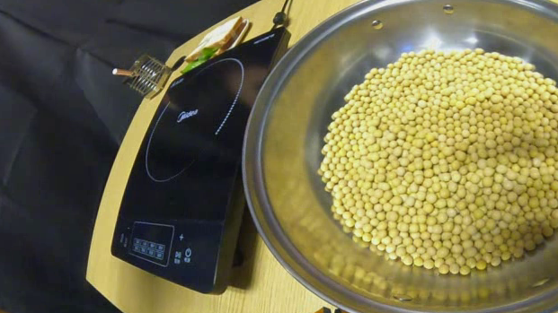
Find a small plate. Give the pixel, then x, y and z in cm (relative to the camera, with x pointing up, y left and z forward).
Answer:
[213, 41], at (23.1, 12.3, 46.6)

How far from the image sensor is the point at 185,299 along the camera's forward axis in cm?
26.4

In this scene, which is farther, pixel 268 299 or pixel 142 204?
pixel 142 204

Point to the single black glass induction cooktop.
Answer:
(189, 147)

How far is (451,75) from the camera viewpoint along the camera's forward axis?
0.187 metres

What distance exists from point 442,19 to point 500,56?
58 mm

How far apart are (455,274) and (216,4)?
2.703 feet

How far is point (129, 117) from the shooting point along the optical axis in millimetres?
955

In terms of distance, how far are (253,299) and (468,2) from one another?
0.326 m

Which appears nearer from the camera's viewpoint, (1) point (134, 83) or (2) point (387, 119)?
(2) point (387, 119)

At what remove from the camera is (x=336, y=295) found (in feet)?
0.410

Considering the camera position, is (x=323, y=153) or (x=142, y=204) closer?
(x=323, y=153)

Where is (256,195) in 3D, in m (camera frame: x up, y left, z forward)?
(-0.029, 0.015, 0.186)

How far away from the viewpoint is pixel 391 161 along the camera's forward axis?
0.187 metres

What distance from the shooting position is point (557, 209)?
0.101 m

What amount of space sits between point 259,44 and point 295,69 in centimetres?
13.9

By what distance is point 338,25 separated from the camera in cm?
21.5

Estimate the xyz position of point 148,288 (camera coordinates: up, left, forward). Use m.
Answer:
(-0.185, 0.180, 0.313)

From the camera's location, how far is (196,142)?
0.976 feet
